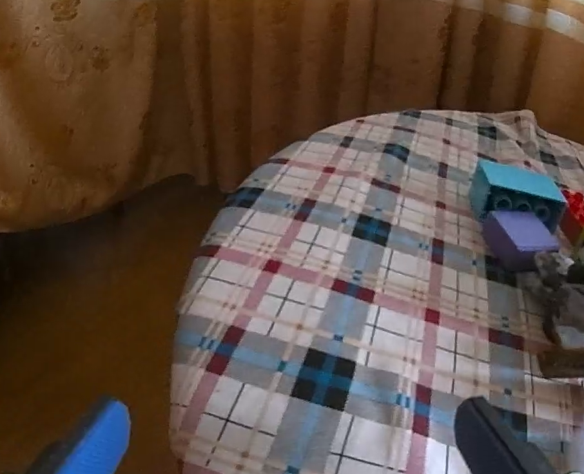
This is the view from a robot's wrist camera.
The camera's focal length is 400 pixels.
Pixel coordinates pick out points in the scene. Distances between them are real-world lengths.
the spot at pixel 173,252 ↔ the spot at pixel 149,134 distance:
15 inches
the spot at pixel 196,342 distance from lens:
6 inches
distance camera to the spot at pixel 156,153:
48 inches
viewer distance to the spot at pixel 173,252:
45 inches
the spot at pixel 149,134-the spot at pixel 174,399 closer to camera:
The spot at pixel 174,399
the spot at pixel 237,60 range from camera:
38 inches
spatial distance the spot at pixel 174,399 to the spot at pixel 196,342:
1 inch
